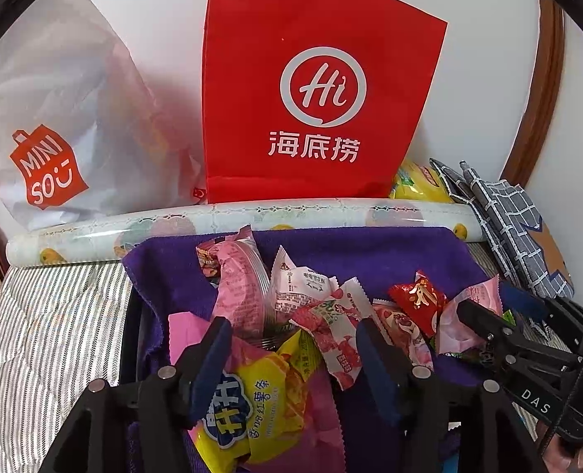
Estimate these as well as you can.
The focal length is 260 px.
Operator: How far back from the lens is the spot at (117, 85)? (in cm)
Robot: 15.4 cm
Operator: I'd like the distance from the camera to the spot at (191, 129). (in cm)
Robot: 31.4 cm
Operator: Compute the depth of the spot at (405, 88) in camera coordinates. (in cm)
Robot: 21.1 cm
